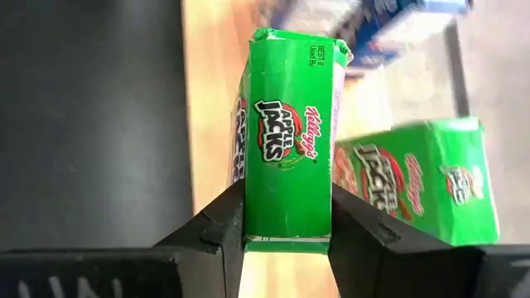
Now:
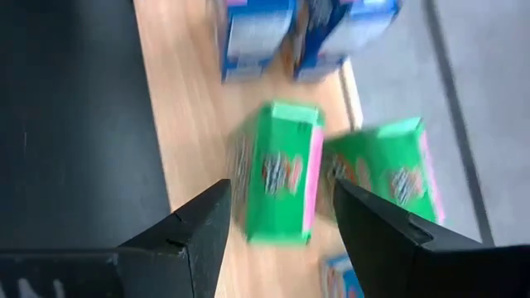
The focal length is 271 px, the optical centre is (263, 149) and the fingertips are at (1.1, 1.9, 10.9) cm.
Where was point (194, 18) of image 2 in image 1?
[240, 1]
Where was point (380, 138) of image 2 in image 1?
[442, 131]
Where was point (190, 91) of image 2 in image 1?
[228, 78]
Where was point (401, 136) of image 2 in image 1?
[462, 133]
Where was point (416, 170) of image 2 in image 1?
[476, 170]
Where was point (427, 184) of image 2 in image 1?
[487, 186]
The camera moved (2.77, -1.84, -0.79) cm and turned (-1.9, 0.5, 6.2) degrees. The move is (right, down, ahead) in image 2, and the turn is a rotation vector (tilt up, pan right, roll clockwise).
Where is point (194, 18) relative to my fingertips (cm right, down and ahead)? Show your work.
In image 1: (240, 1)
Lens distortion: small
Corrected for the turn = (240, 1) rotated by (1.9, -0.5, -6.2) degrees = (221, -7)
Disparity in x = 221 - 194 = 27 px
Pixels from centre = 221 - 263 = -42 px
Depth = (focal length * move right - pixels from centre * move ahead) / disparity = (271 * 2.77 - (-42) * (-0.79)) / 27 = (750.67 - 33.18) / 27 = 717.49 / 27 = 26.6 cm
Right of the camera = (x - centre x) * depth / focal length = (194 - 263) * 26.6 / 271 = -6.8 cm
Down from the camera = (y - centre y) * depth / focal length = (18 - 149) * 26.6 / 271 = -12.9 cm
Offset = (right, down, depth) - fingertips = (-6.8, -12.9, 26.6) - (1.1, 1.9, 10.9) = (-7.9, -14.8, 15.7) cm
If I closed now, would that point be between the fingertips? no
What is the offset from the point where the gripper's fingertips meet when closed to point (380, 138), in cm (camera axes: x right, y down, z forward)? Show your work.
In image 1: (442, 131)
Lens distortion: small
Corrected for the turn = (442, 131) rotated by (1.9, -0.5, -6.2) degrees = (436, 103)
Disparity in x = 436 - 380 = 56 px
Pixels from centre = 436 - 263 = 173 px
Depth = (focal length * move right - pixels from centre * move ahead) / disparity = (271 * 2.77 - 173 * (-0.79)) / 56 = (750.67 - (-136.67)) / 56 = 887.34 / 56 = 15.8 cm
Right of the camera = (x - centre x) * depth / focal length = (380 - 263) * 15.8 / 271 = 6.8 cm
Down from the camera = (y - centre y) * depth / focal length = (138 - 149) * 15.8 / 271 = -0.6 cm
Offset = (right, down, depth) - fingertips = (6.8, -0.6, 15.8) - (1.1, 1.9, 10.9) = (5.7, -2.5, 4.9) cm
If I closed now, would that point be between the fingertips? no
